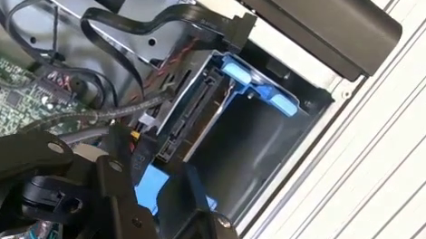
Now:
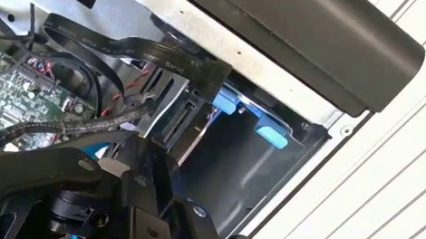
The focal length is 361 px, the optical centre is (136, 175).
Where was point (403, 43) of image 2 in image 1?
[384, 18]
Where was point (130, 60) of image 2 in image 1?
[149, 58]
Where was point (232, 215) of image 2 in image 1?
[248, 191]
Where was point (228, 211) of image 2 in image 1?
[244, 188]
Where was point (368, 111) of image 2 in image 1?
[363, 76]
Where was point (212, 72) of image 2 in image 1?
[241, 25]
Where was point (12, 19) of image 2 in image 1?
[34, 41]
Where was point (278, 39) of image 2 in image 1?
[286, 14]
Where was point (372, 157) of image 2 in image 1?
[361, 163]
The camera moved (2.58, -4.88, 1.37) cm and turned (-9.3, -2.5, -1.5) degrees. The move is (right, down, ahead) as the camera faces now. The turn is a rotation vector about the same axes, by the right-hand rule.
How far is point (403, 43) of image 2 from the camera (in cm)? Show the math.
In image 1: (384, 18)
Lens distortion: too large to triangulate
Estimated depth ≈ 14.3 cm
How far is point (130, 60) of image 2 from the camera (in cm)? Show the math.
In image 1: (149, 58)
Lens distortion: small
Corrected for the turn = (149, 58) rotated by (9.3, 2.5, 1.5) degrees = (170, -11)
Parallax in y = -11 - 60 = -71 px
Pixels from centre = -11 - 175 = -186 px
Depth = (focal length * move down - pixels from centre * move ahead) / parallax = (361 * (-4.88) - (-186) * 1.37) / (-71) = (-1761.68 - (-254.82)) / (-71) = -1506.86 / (-71) = 21.2 cm
